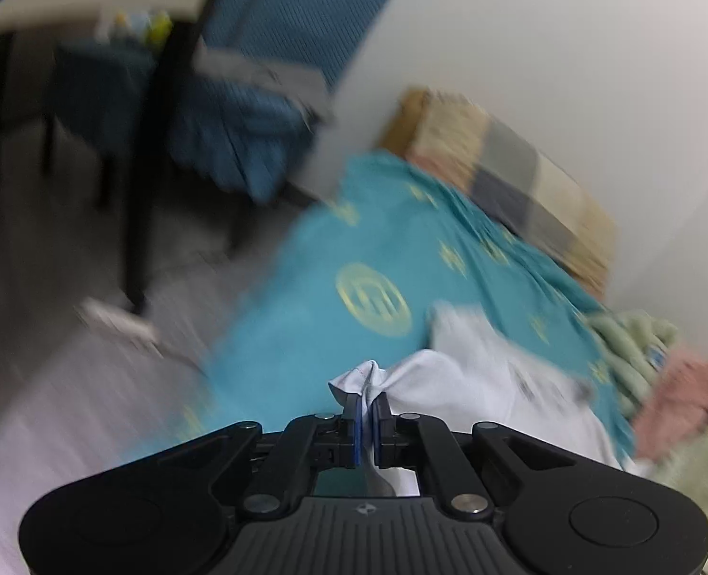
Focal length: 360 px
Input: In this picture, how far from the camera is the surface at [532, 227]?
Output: 74.7 cm
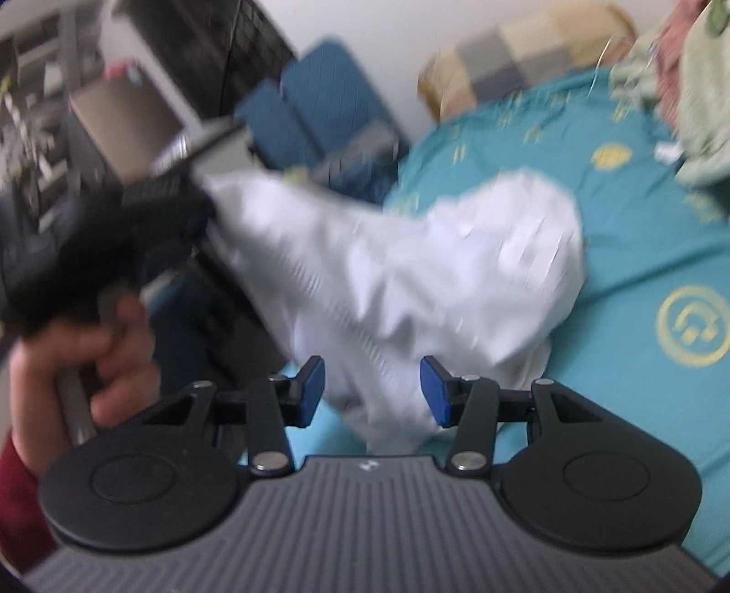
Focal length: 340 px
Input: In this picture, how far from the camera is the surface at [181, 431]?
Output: 5.9 cm
